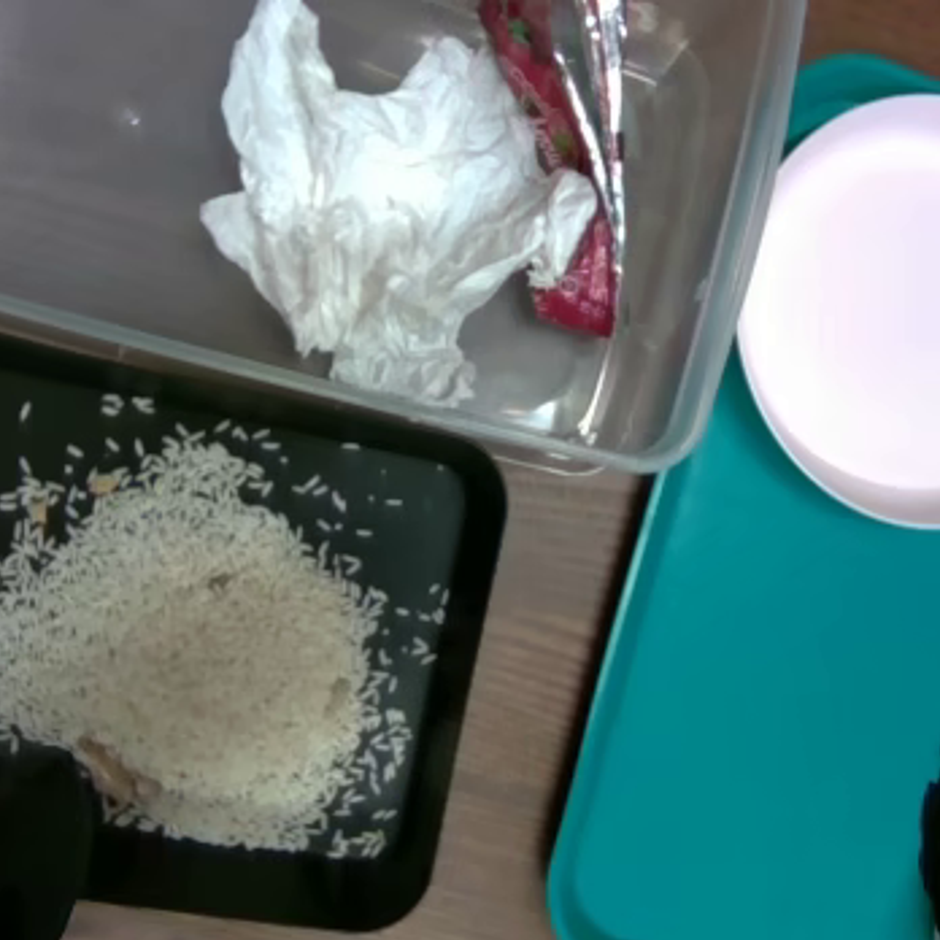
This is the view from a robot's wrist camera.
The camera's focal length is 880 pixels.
The off-center distance of the white tissue at pixel 395,206 from the gripper centerline is 4.3 centimetres left.
The estimated depth of the white tissue at pixel 395,206 from the camera is 32.7 centimetres.
The up/down offset of the white tissue at pixel 395,206 from the tool axis, in the gripper frame, is 2.3 centimetres up.
